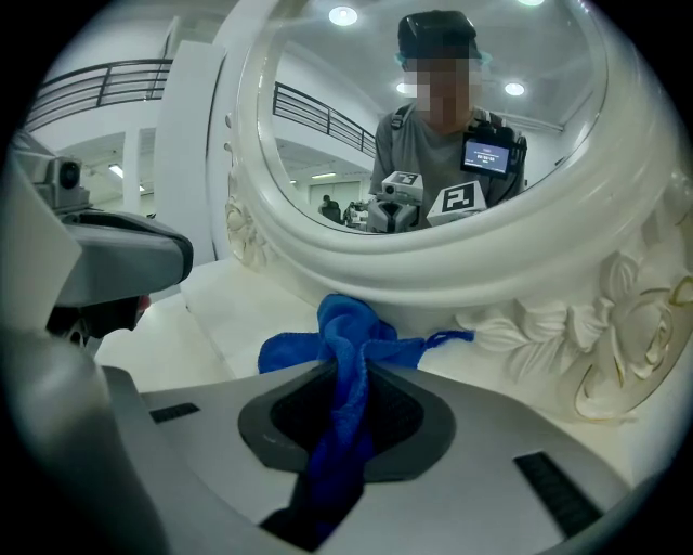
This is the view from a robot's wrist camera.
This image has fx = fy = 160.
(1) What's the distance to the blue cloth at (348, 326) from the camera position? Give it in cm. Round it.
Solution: It's about 12 centimetres away.
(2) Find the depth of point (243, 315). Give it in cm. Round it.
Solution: Close to 20 centimetres.
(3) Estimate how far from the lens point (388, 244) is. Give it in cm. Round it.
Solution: It's roughly 10 centimetres from the lens.
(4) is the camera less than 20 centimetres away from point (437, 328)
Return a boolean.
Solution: true
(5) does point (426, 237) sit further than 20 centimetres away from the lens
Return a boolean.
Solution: false
